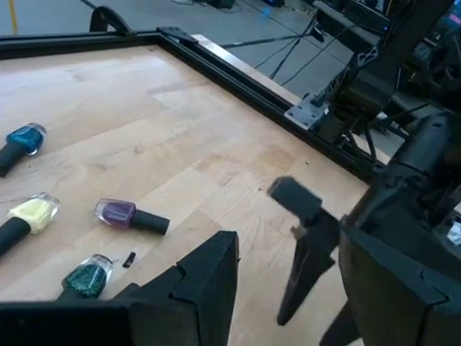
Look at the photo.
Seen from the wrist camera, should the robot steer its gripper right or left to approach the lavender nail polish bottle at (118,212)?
left

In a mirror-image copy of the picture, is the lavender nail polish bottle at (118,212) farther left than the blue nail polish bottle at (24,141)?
yes

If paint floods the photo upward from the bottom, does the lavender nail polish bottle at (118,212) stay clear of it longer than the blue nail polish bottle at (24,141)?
no

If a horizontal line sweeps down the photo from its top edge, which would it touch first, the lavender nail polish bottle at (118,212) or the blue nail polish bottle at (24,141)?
the blue nail polish bottle

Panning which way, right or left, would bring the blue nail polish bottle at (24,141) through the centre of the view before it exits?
left

